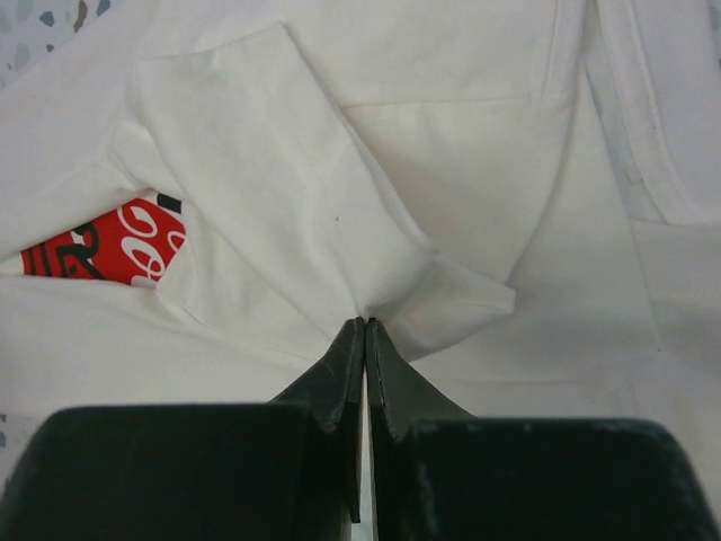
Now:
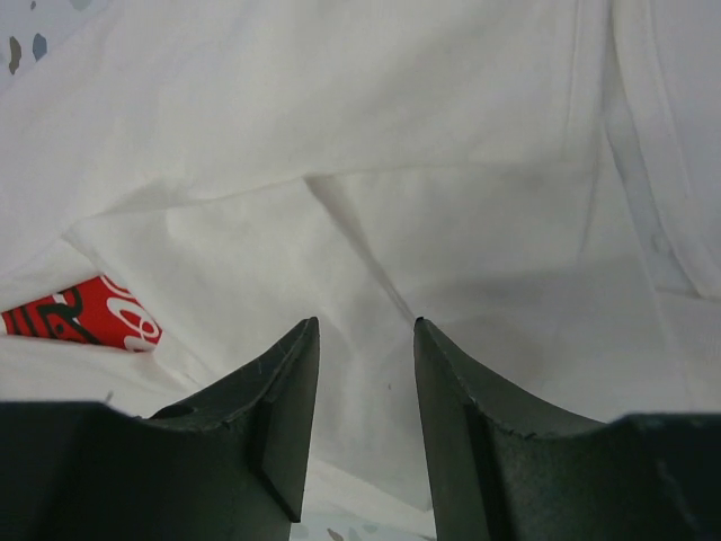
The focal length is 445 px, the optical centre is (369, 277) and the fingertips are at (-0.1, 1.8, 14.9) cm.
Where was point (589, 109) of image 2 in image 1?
[570, 47]
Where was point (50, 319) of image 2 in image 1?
[66, 260]
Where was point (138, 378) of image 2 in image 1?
[140, 310]
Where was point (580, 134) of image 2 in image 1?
[560, 70]
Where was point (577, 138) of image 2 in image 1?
[557, 73]
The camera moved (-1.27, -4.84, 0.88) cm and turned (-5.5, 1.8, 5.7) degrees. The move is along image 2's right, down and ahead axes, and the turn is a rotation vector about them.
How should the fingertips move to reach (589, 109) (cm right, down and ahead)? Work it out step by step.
Match in image 1: (570, 47)
Lens distortion: small
Without the rotation = (570, 47) rotated by (5.5, -1.8, -5.7) degrees = (538, -26)
Disparity in y = -26 - 109 = -135 px
Pixels from centre = -26 - 277 = -303 px
Depth = (focal length × move down - pixels from centre × move ahead) / disparity = (445 × (-4.84) - (-303) × 0.88) / (-135) = (-2153.8 - (-266.64)) / (-135) = -1887.16 / (-135) = 14.0 cm
Right of the camera = (x - centre x) × depth / focal length = (589 - 369) × 14.0 / 445 = 6.9 cm
Down from the camera = (y - centre y) × depth / focal length = (109 - 277) × 14.0 / 445 = -5.3 cm
Offset = (right, down, depth) - fingertips = (6.9, -5.3, 14.0) - (-0.1, 1.8, 14.9) = (7.0, -7.1, -0.9) cm
Would the fingertips close on that exact spot? no
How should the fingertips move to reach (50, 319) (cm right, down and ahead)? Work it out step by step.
Match in image 1: (66, 260)
Lens distortion: small
Without the rotation = (66, 260) rotated by (5.5, -1.8, -5.7) degrees = (41, 248)
Disparity in y = 248 - 319 = -71 px
Pixels from centre = 248 - 277 = -29 px
Depth = (focal length × move down - pixels from centre × move ahead) / disparity = (445 × (-4.84) - (-29) × 0.88) / (-71) = (-2153.8 - (-25.52)) / (-71) = -2128.28 / (-71) = 30.0 cm
Right of the camera ≈ -21.9 cm
Down from the camera ≈ 2.9 cm
Offset = (right, down, depth) - fingertips = (-21.9, 2.9, 30.0) - (-0.1, 1.8, 14.9) = (-21.8, 1.1, 15.1) cm
Would the fingertips close on that exact spot? no
